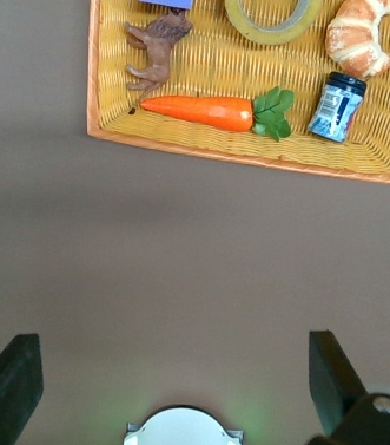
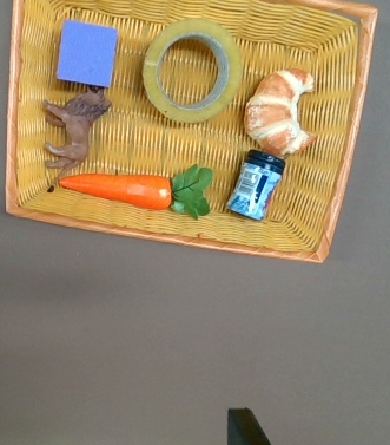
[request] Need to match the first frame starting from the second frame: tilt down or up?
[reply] down
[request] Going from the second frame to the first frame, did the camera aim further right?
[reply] no
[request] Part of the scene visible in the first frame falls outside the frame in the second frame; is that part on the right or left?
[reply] left
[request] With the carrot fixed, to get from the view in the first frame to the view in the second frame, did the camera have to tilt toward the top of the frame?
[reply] yes
